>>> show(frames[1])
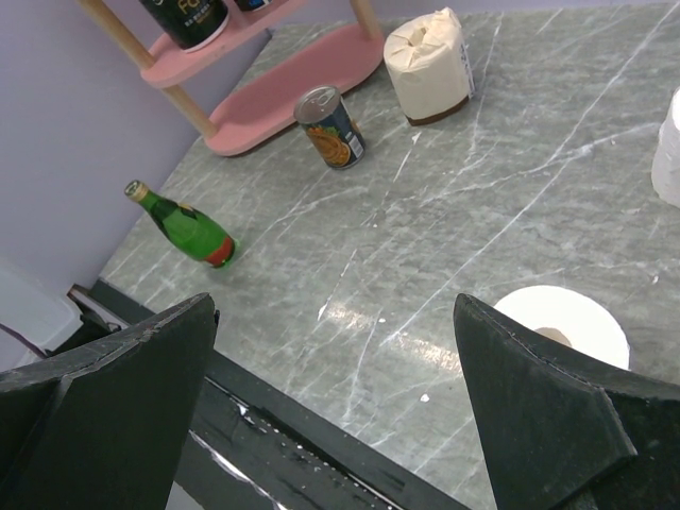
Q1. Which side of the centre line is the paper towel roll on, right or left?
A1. right

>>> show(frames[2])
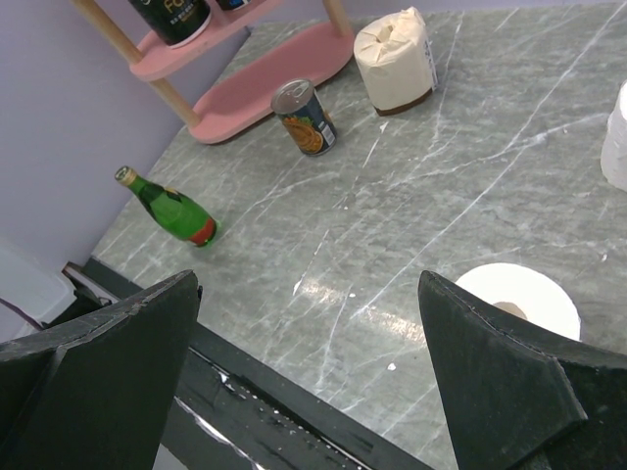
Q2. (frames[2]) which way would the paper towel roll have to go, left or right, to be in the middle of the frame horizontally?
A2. left

